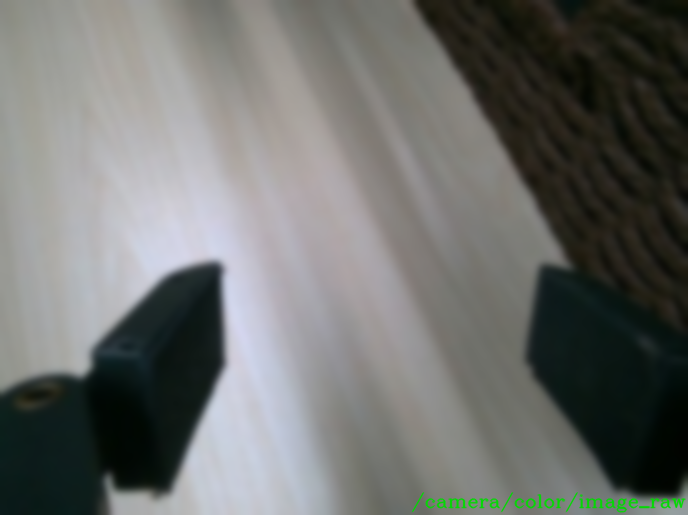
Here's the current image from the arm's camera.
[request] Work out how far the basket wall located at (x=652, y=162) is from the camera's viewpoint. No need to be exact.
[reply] Somewhere near 5 inches.
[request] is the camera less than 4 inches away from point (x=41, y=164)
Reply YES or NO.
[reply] NO.
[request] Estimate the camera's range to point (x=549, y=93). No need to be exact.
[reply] Point (x=549, y=93) sits about 7 inches away.
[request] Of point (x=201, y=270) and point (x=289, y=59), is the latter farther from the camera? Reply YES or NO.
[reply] YES.
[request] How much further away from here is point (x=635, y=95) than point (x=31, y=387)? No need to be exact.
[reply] About 3 inches further away.
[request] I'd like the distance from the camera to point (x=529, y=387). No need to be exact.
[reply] I'd say 7 inches.
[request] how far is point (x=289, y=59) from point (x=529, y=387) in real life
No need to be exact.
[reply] Approximately 8 inches.
